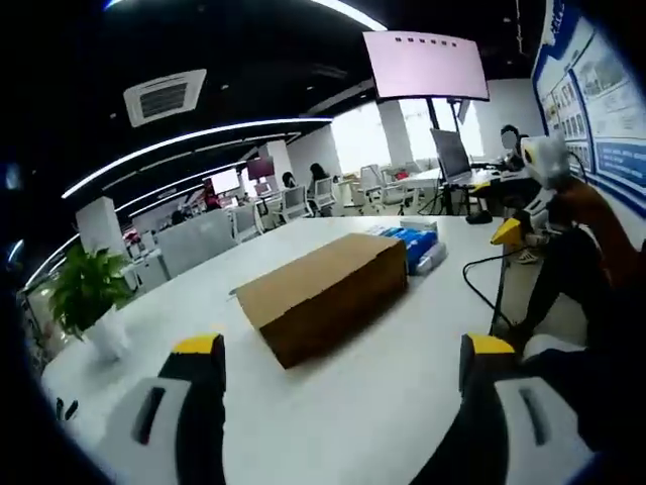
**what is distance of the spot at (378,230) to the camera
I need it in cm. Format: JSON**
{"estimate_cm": 55.7}

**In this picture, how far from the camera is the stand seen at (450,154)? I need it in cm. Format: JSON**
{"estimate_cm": 81.0}

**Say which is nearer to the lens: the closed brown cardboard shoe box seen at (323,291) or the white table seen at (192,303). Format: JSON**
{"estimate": "closed brown cardboard shoe box"}

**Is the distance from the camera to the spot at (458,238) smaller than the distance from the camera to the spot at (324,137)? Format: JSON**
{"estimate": true}

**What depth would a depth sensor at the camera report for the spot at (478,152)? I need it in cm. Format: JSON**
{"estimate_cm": 285.9}

